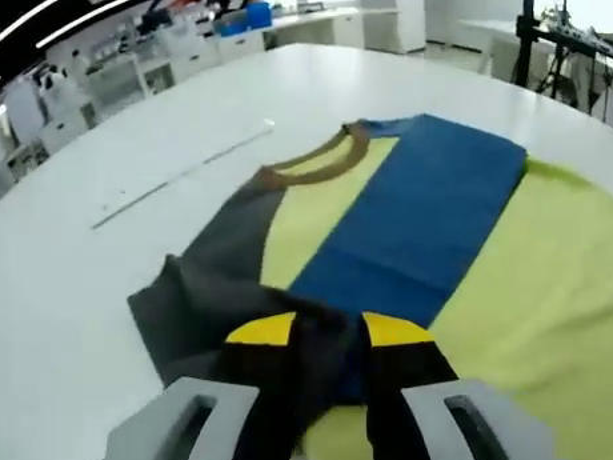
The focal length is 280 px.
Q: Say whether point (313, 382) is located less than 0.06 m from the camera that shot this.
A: no
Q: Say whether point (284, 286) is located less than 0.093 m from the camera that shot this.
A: no
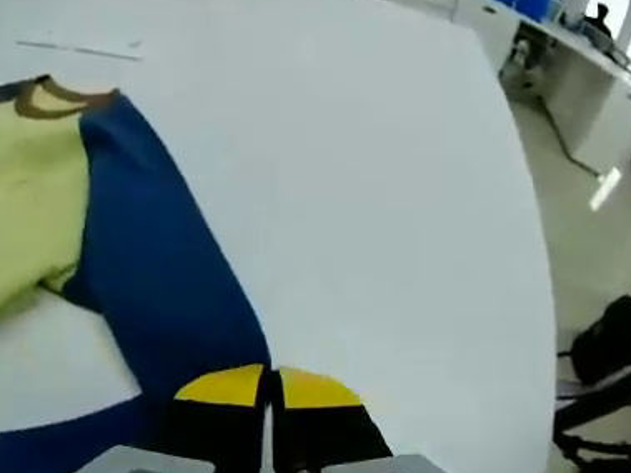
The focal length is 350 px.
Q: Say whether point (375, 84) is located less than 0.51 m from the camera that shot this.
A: yes
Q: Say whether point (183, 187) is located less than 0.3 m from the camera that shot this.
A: yes
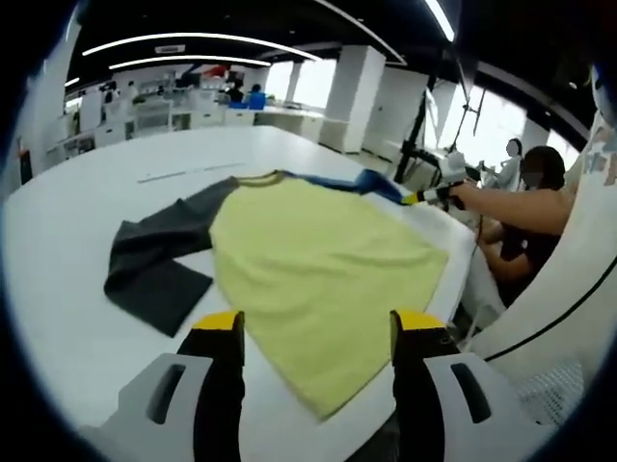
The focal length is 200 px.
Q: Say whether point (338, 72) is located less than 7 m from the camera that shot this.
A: yes
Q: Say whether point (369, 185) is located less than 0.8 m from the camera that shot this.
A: yes
